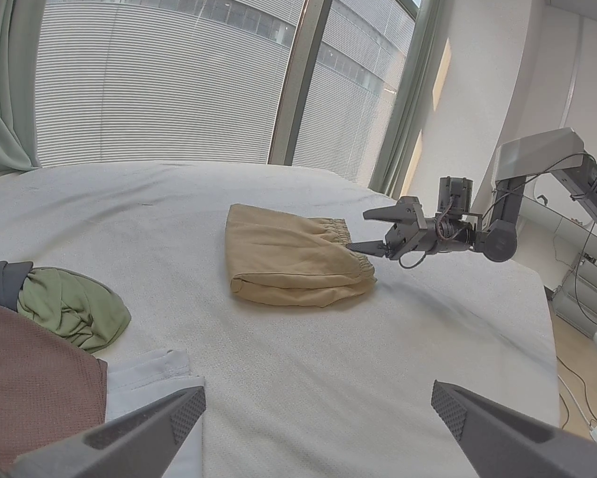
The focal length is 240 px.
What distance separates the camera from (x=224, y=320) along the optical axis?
0.895 ft

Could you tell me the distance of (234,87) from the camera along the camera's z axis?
3.992ft

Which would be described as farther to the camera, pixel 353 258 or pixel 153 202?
pixel 153 202

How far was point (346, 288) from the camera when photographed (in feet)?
1.172

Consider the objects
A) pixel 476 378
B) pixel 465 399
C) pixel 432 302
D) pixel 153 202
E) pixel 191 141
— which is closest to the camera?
pixel 465 399

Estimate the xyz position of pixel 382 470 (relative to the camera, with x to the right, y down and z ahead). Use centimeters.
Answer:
(6.8, 19.2, 14.2)

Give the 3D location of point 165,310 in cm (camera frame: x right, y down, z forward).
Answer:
(-16.0, 8.2, 26.3)

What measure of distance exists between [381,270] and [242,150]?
1233 millimetres

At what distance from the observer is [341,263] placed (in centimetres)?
37.0

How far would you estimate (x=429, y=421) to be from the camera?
0.190 meters

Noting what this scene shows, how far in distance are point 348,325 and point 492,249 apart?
25.8cm

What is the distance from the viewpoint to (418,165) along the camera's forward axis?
1.980 m

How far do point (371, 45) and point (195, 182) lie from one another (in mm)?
1674

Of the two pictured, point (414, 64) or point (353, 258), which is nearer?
point (353, 258)

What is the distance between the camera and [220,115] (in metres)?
1.245

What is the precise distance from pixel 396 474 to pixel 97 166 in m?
1.176

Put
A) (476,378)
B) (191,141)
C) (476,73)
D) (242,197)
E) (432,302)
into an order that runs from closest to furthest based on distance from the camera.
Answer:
(476,378) < (432,302) < (242,197) < (191,141) < (476,73)

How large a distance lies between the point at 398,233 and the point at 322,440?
31.8 cm

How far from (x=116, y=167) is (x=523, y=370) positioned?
126.8cm

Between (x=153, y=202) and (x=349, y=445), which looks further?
(x=153, y=202)

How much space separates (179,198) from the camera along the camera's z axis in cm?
60.2

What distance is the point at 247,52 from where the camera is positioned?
115.8 cm

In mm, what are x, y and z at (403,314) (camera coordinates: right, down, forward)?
(167, 118, 354)
